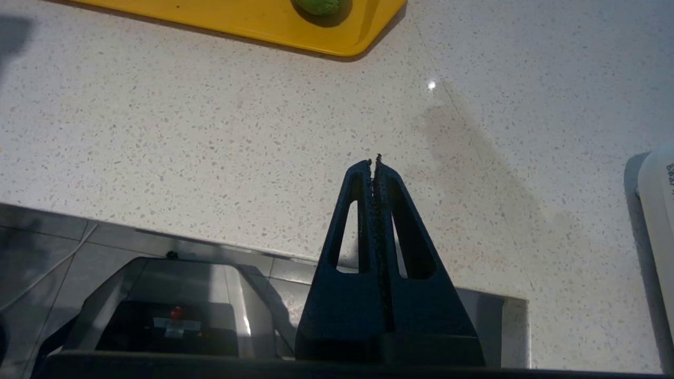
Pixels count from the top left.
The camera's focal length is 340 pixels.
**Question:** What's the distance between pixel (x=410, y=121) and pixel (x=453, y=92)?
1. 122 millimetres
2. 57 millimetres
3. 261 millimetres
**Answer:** 2

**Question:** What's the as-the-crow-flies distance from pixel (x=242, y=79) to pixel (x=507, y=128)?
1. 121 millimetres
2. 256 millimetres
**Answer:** 2

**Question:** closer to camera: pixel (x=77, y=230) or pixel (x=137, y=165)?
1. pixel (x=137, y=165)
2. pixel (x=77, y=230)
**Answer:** 1

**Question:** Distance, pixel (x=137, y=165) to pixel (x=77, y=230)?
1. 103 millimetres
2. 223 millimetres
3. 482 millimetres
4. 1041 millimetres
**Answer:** 4

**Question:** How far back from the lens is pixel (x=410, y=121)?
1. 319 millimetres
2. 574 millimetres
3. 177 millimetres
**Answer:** 1

